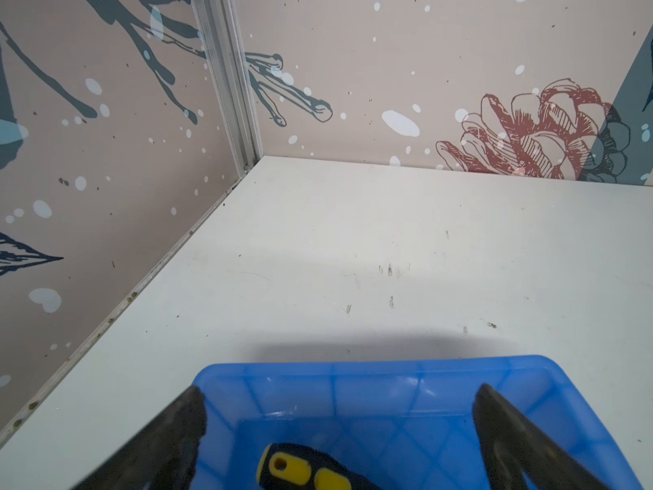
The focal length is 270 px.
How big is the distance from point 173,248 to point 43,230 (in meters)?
0.148

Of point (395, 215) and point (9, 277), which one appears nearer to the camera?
point (9, 277)

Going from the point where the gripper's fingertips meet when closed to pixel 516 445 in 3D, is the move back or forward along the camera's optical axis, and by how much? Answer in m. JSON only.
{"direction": "back", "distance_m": 0.024}

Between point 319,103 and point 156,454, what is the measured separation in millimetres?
460

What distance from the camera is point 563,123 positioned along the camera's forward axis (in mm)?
381

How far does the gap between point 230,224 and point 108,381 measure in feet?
0.602

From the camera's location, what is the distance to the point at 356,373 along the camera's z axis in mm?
147

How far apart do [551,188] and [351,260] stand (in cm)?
30.6

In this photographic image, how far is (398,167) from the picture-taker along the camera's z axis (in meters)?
0.429

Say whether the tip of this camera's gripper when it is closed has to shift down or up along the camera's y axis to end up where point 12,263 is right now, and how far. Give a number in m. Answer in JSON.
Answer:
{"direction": "up", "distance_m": 0.035}

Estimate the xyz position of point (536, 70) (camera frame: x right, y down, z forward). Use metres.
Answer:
(0.283, -0.220, 0.354)

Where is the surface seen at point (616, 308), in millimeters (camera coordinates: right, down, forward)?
(253, 52, 231)

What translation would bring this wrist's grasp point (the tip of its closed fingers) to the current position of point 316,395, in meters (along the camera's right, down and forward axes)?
(-0.008, 0.032, 0.066)

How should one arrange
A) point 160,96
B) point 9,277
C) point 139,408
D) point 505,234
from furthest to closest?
point 160,96, point 505,234, point 9,277, point 139,408

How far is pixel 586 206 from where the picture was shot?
13.17 inches

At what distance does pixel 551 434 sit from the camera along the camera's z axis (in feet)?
0.457

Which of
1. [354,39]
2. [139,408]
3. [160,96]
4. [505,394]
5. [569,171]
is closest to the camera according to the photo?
[505,394]

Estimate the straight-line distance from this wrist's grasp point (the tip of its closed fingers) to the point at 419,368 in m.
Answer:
0.070

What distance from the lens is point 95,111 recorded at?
0.277 meters

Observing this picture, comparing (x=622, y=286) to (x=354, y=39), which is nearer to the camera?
(x=622, y=286)

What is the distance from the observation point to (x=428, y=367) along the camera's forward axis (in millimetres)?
146

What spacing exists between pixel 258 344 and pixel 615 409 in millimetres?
255

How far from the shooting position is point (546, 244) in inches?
11.44

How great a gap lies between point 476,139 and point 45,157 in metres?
0.517

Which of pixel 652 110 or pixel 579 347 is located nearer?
pixel 579 347

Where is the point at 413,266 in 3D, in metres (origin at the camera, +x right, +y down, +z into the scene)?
(0.089, 0.021, 0.279)

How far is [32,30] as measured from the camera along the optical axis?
0.226 m
